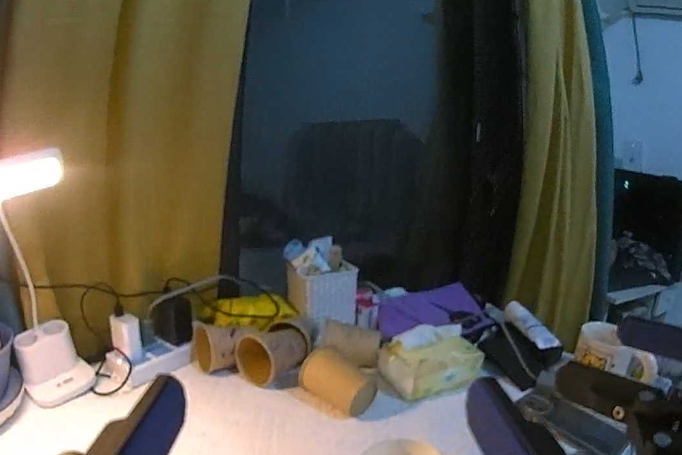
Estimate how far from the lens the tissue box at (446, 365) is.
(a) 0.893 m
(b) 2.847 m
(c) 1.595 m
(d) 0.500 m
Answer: d
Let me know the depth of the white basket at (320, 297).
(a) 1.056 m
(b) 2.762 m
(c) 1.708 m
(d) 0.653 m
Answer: d
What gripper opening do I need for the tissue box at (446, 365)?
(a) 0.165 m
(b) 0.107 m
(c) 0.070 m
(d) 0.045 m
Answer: c
